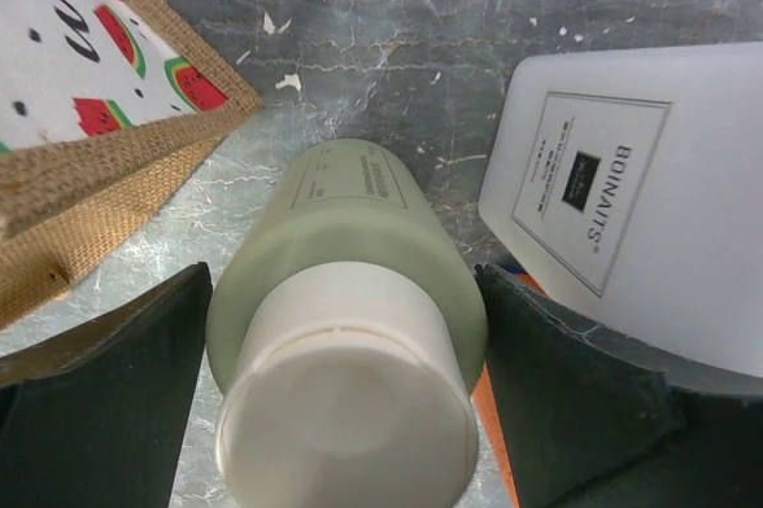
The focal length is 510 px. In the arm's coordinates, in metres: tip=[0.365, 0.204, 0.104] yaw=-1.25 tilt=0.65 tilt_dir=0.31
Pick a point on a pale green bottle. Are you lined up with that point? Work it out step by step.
Pale green bottle: pixel (348, 223)
Going straight down, the gripper lands at: (341, 281)
Gap right in the picture ≈ 0.002 m
Gap up in the picture ≈ 0.026 m
Picture right, in the arm's axes = (cos(yaw), sin(yaw)) = (cos(-1.25), sin(-1.25)) = (0.315, -0.949)
Picture up, in the arm's axes = (-sin(yaw), cos(yaw)) = (0.949, 0.315)
Move = gap right × picture right + gap up × picture up = 0.002 × (0.315, -0.949) + 0.026 × (0.949, 0.315) = (0.025, 0.006) m
Goal = tip + move = (0.365, 0.204) + (0.025, 0.006) = (0.390, 0.210) m
Distance to move = √(0.025² + 0.006²) = 0.026 m
Lined up (within 0.02 m)? 0.026 ≥ 0.02, so no
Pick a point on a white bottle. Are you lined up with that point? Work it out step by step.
White bottle: pixel (633, 197)
Going straight down, the gripper lands at: (341, 281)
Gap right in the picture ≈ 0.067 m
Gap up in the picture ≈ 0.030 m
Picture right, in the arm's axes = (cos(yaw), sin(yaw)) = (cos(-1.25), sin(-1.25)) = (0.315, -0.949)
Picture up, in the arm's axes = (-sin(yaw), cos(yaw)) = (0.949, 0.315)
Move = gap right × picture right + gap up × picture up = 0.067 × (0.315, -0.949) + 0.030 × (0.949, 0.315) = (0.050, -0.054) m
Goal = tip + move = (0.365, 0.204) + (0.050, -0.054) = (0.415, 0.150) m
Distance to move = √(0.050² + (-0.054)²) = 0.074 m
Lined up (within 0.02 m)? 0.074 ≥ 0.02, so no
